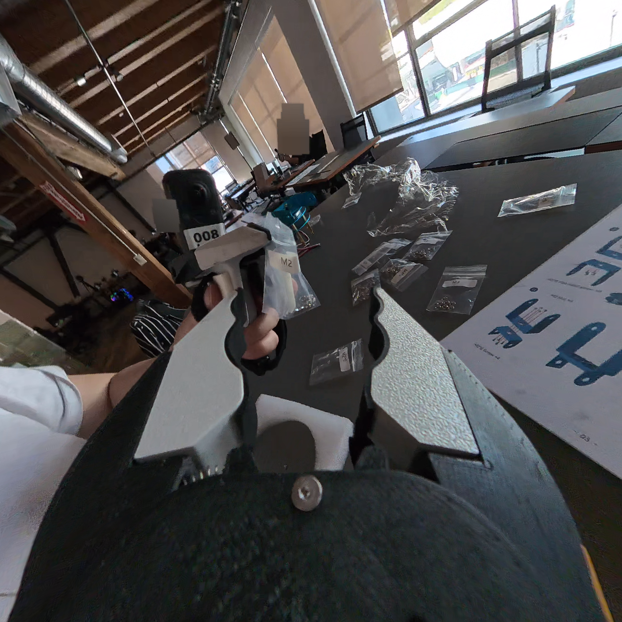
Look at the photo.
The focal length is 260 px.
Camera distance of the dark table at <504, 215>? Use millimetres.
Looks like 301 millimetres.
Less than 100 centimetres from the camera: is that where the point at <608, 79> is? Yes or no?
no
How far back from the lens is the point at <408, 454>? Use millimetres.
64 millimetres.
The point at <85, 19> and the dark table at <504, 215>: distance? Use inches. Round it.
About 192 inches apart.
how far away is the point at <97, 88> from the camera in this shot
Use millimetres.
It's about 3993 millimetres away.
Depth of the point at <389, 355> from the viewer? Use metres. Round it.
0.09 metres or so.
